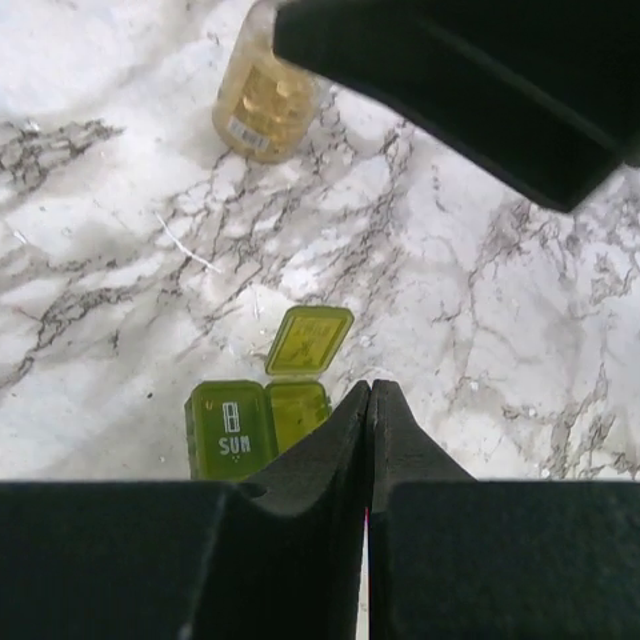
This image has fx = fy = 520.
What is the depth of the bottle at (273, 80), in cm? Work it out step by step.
Actual size ≈ 4.9 cm
Edges: (228, 64), (321, 98)
Size in the image = √((321 − 228)² + (98 − 64)²) = 99 px
Depth = focal length × actual size ÷ size in the image = 520 × 4.9 ÷ 99 = 25.7 cm
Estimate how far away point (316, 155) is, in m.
0.322
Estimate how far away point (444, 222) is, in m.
0.360
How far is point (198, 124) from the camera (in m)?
0.284
